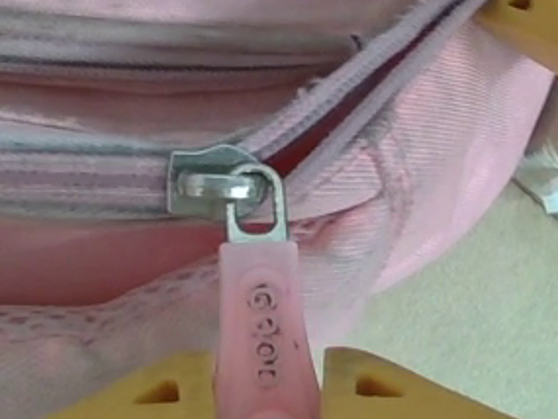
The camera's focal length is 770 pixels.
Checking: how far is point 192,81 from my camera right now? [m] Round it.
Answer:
0.14
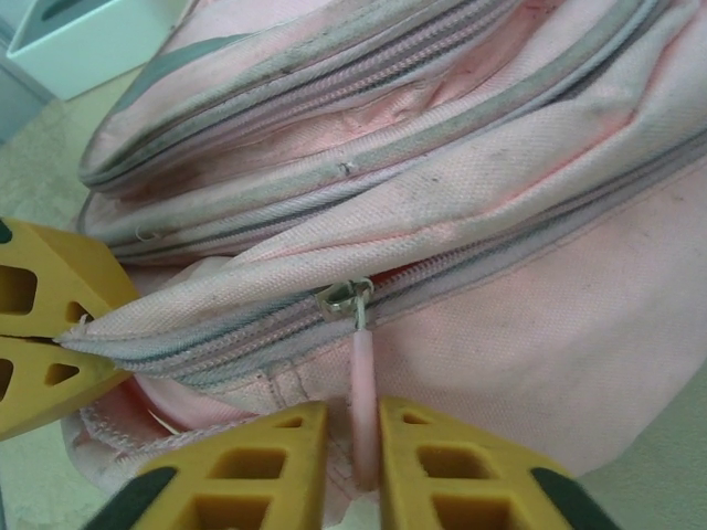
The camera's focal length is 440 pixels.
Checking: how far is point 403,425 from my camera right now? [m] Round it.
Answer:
0.08
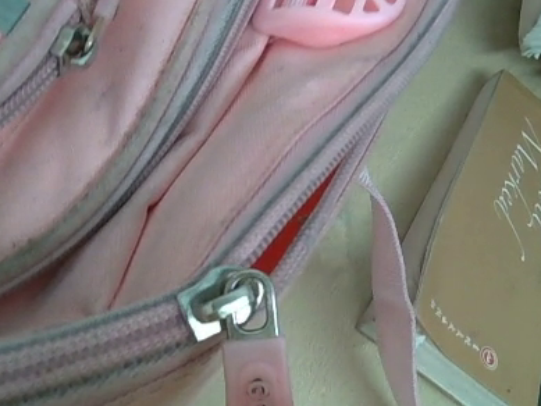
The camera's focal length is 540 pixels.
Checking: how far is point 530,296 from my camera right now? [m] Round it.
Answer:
0.21
